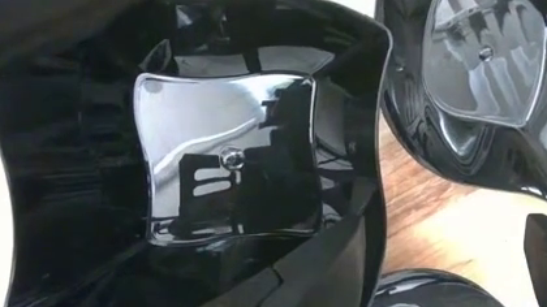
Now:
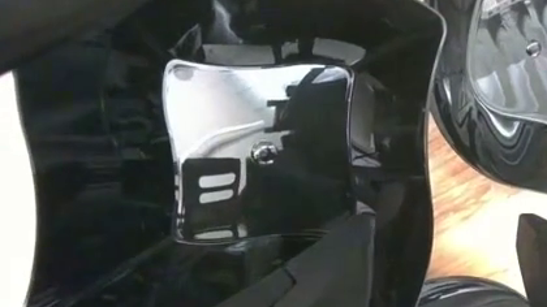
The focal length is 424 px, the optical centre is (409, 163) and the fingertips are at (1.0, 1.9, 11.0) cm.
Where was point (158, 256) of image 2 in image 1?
[135, 258]
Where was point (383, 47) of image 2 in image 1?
[340, 57]
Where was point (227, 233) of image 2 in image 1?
[201, 235]
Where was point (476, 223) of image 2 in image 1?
[437, 219]
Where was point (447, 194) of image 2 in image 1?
[408, 192]
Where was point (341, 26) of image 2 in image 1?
[302, 39]
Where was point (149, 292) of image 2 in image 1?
[126, 293]
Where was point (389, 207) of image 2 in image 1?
[356, 207]
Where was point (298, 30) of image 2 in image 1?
[261, 43]
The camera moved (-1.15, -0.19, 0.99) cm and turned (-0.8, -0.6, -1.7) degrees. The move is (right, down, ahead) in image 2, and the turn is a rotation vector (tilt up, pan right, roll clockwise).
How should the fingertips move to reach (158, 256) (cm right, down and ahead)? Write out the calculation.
In image 1: (135, 258)
Lens distortion: small
With the camera's turn undone = (135, 258) rotated by (0.8, 0.6, 1.7) degrees = (139, 243)
Disparity in x = 139 - 158 = -19 px
Pixels from centre = 139 - 409 = -270 px
Depth = (focal length * move right - pixels from centre * move ahead) / disparity = (424 * (-1.15) - (-270) * 0.99) / (-19) = (-487.6 - (-267.3)) / (-19) = -220.3 / (-19) = 11.6 cm
Right of the camera = (x - centre x) * depth / focal length = (158 - 409) * 11.6 / 424 = -6.9 cm
Down from the camera = (y - centre y) * depth / focal length = (256 - 163) * 11.6 / 424 = 2.5 cm
Offset = (right, down, depth) - fingertips = (-6.9, 2.5, 11.6) - (1.0, 1.9, 11.0) = (-7.9, 0.6, 0.6) cm
Between the fingers? no
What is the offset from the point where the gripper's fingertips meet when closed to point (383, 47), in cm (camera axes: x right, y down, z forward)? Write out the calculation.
In image 1: (340, 57)
Lens distortion: small
With the camera's turn undone = (340, 57) rotated by (0.8, 0.6, 1.7) degrees = (348, 49)
Disparity in x = 348 - 383 = -35 px
Pixels from centre = 348 - 409 = -61 px
Depth = (focal length * move right - pixels from centre * move ahead) / disparity = (424 * (-1.15) - (-61) * 0.99) / (-35) = (-487.6 - (-60.39)) / (-35) = -427.21 / (-35) = 12.2 cm
Right of the camera = (x - centre x) * depth / focal length = (383 - 409) * 12.2 / 424 = -0.7 cm
Down from the camera = (y - centre y) * depth / focal length = (47 - 163) * 12.2 / 424 = -3.3 cm
Offset = (right, down, depth) - fingertips = (-0.7, -3.3, 12.2) - (1.0, 1.9, 11.0) = (-1.7, -5.2, 1.2) cm
Between the fingers? no
